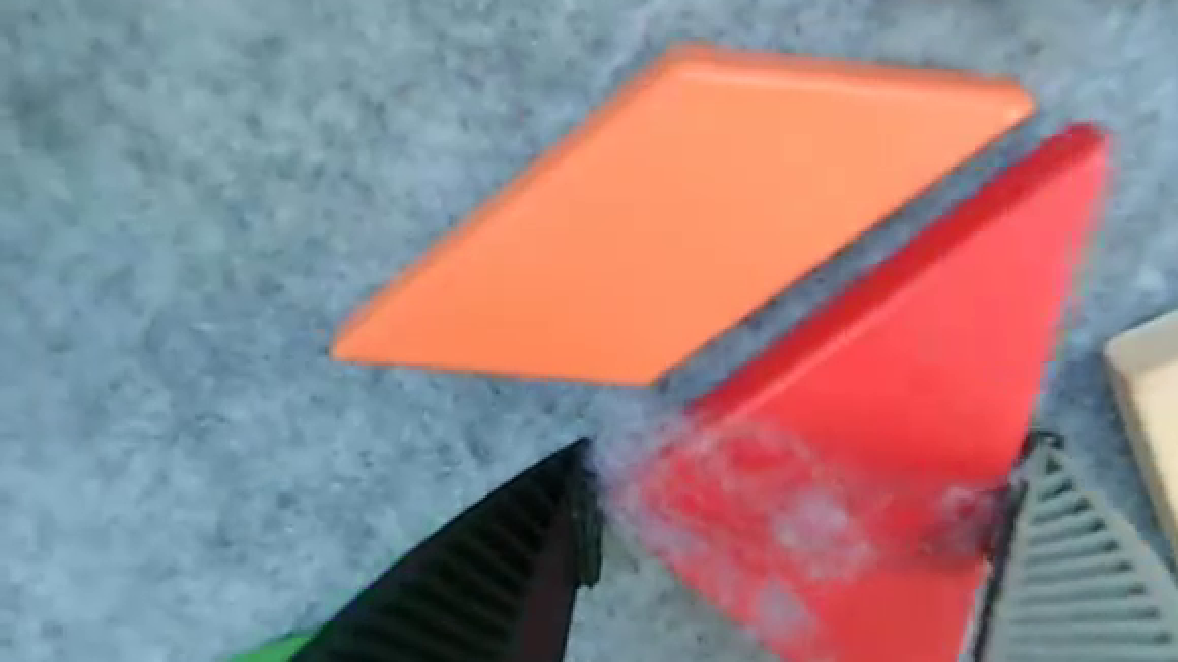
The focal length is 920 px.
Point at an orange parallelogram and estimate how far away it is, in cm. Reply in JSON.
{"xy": [693, 218], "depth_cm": 8.9}
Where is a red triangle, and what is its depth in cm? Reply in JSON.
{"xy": [914, 350], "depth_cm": 10.0}
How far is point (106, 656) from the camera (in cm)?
13.0
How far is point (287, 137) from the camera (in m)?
0.094
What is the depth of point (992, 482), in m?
0.109
